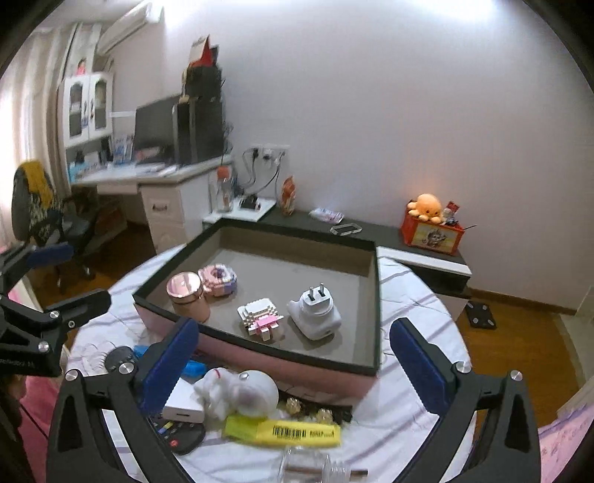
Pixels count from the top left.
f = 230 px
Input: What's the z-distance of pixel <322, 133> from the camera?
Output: Roughly 112 cm.
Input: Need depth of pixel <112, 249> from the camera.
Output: Roughly 164 cm.
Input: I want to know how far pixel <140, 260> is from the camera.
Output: Roughly 152 cm.
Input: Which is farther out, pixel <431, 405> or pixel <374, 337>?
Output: Pixel <374, 337>.
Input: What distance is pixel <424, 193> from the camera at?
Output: Roughly 112 cm.
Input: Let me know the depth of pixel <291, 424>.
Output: Roughly 16 cm.
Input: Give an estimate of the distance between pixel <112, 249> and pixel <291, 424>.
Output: Roughly 222 cm.
